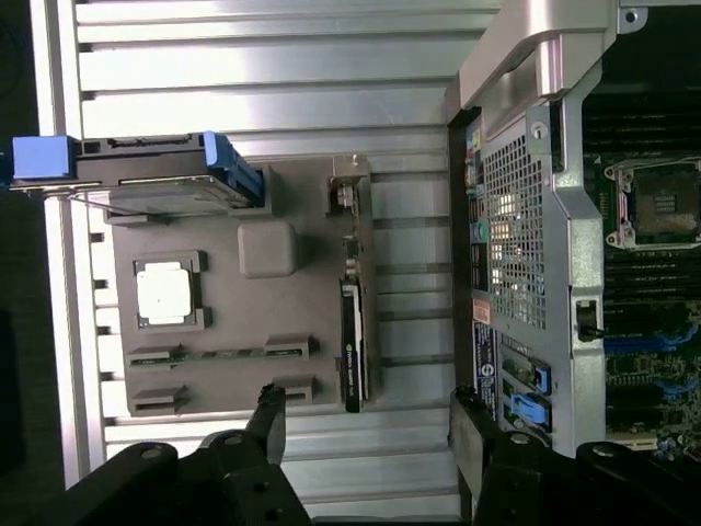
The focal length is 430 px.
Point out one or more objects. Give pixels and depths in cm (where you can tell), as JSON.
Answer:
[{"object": "tray", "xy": [225, 214]}, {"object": "gpu", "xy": [353, 334], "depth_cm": 29.2}]

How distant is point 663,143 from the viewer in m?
0.353

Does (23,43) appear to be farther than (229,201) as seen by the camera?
Yes

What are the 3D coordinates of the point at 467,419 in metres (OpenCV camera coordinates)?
(0.034, 0.043, 0.123)

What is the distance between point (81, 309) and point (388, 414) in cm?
28.0

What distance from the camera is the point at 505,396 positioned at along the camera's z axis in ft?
1.125

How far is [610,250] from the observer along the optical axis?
1.168 ft

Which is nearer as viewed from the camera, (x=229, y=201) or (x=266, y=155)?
(x=229, y=201)

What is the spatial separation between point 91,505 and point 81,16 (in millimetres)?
424

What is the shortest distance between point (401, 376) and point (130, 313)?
0.771ft

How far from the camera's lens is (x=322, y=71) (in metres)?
0.365

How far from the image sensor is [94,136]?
36.4 cm

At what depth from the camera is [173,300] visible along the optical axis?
1.137ft

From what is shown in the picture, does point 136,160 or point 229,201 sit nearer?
point 136,160

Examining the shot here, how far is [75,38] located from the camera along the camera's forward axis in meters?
0.362

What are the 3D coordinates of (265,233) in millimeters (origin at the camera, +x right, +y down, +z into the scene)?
(-43, -18, 223)

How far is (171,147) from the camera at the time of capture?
0.693ft

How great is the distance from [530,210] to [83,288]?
1.166ft
